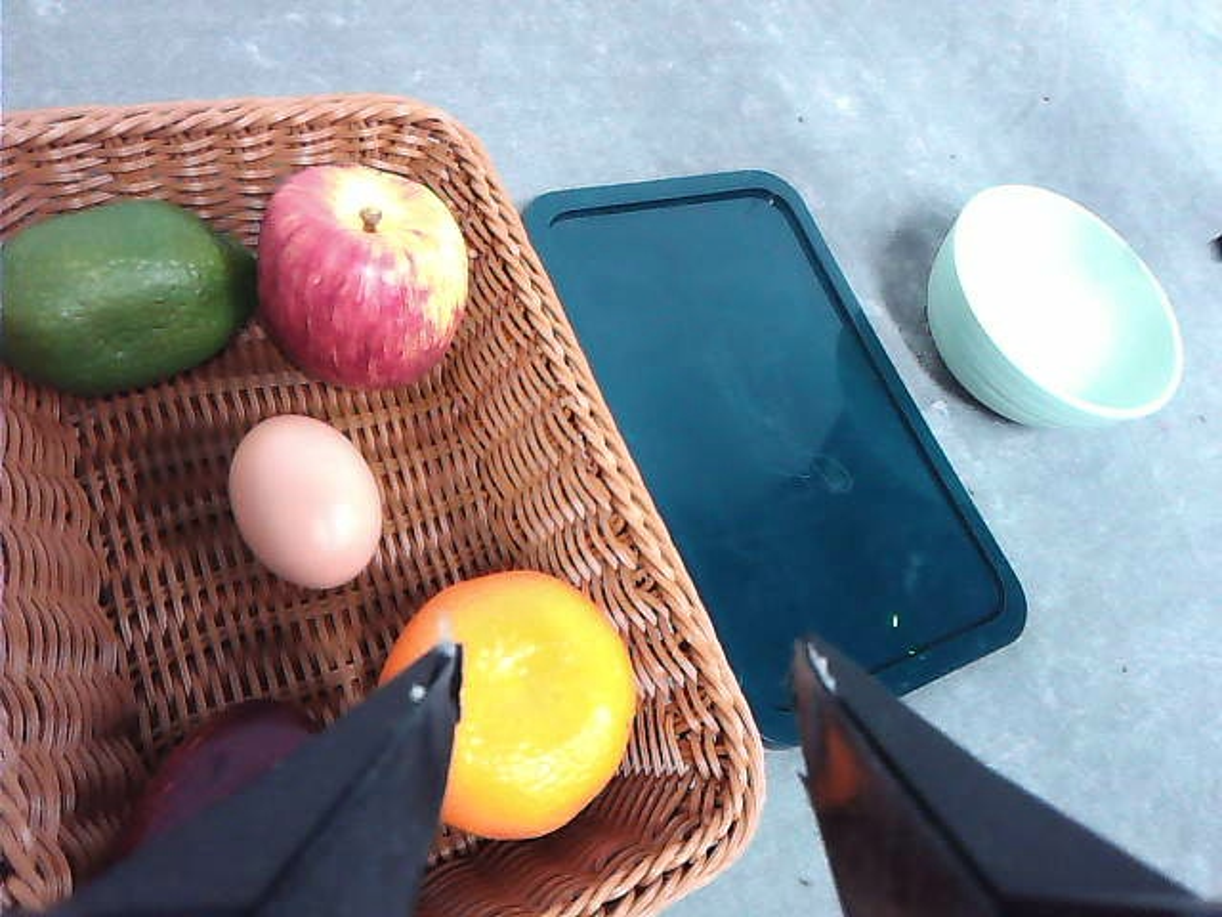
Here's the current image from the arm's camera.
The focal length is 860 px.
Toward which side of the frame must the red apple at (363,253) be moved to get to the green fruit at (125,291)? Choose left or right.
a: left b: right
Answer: a: left
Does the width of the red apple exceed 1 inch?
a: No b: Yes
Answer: b: Yes
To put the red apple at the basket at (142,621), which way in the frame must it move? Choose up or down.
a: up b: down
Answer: b: down
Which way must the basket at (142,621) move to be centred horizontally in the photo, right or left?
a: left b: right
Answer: b: right
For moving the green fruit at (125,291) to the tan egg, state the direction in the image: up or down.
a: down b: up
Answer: a: down
